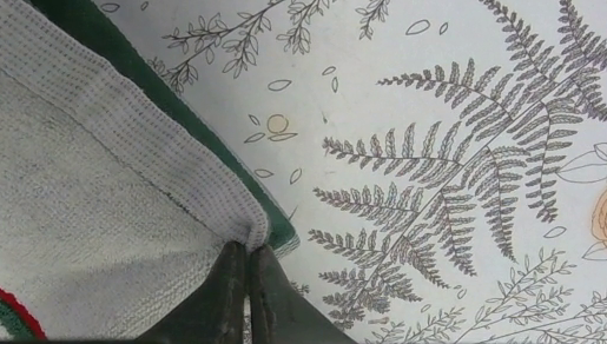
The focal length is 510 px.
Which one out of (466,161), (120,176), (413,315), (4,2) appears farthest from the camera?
(413,315)

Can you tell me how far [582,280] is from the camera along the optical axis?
23.9 centimetres

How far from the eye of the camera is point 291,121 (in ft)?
0.614

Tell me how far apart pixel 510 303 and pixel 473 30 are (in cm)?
12.4

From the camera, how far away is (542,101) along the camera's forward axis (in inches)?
8.01

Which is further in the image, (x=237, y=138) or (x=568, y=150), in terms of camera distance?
(x=568, y=150)

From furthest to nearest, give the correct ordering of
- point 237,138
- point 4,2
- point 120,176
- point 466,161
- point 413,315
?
point 413,315 > point 466,161 > point 237,138 > point 120,176 > point 4,2

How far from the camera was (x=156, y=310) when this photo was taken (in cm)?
17.4

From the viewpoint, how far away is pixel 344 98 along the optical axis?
0.616 ft

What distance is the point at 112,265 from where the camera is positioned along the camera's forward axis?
0.175m

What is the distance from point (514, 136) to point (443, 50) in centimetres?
4.7

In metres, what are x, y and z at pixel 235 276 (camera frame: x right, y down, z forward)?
(-0.016, 0.024, 0.114)

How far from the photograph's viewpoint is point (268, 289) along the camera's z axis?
104 millimetres

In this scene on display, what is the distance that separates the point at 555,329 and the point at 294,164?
6.01 inches

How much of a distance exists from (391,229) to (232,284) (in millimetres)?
115

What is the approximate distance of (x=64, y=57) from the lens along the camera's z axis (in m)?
0.148

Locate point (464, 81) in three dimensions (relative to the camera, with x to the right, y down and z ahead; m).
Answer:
(0.058, -0.033, 0.195)

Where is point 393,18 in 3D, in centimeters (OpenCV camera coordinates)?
(3.0, -5.3, 18.1)

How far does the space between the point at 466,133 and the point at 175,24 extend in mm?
115

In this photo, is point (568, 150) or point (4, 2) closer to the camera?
point (4, 2)

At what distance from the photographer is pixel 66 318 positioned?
0.603ft

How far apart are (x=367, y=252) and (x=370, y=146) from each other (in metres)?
0.046

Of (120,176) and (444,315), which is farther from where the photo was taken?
(444,315)
